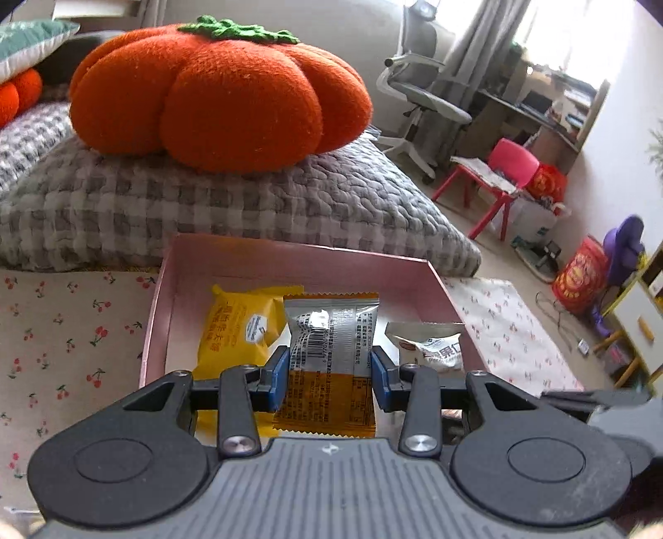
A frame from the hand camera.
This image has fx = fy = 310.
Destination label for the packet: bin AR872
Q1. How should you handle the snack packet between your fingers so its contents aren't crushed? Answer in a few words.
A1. Grip it gently, without squeezing hard

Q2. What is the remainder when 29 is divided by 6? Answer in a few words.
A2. The remainder is 5

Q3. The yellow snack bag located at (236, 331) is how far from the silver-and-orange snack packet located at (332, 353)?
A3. 7.1cm

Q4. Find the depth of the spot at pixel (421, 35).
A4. 137.2cm

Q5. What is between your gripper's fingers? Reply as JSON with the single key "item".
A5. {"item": "silver and orange packet"}

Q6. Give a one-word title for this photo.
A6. Snacktime

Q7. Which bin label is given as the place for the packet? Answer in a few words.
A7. Bin AR872

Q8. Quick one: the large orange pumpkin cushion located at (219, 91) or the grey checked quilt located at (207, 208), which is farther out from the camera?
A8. the grey checked quilt

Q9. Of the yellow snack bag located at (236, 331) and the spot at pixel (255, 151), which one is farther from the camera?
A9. the spot at pixel (255, 151)

